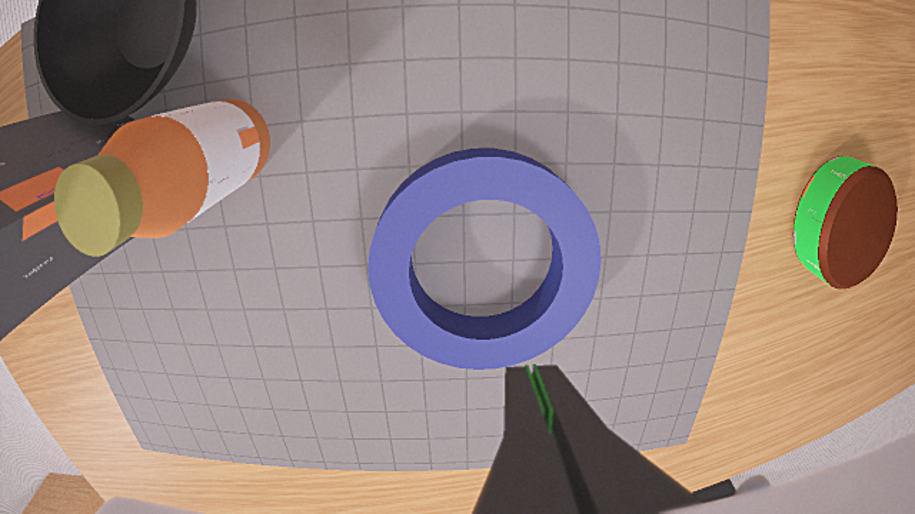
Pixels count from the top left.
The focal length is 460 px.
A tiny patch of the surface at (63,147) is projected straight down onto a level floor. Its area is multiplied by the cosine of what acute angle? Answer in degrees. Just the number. 90
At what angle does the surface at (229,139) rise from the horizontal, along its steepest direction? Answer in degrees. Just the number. 90
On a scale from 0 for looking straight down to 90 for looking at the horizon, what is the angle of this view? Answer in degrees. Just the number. 23
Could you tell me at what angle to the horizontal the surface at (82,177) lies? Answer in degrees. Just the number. 0
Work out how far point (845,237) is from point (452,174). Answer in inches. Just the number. 10
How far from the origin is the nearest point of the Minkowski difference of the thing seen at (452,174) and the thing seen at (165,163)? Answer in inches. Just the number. 3
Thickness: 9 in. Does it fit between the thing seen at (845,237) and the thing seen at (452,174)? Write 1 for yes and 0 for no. 0
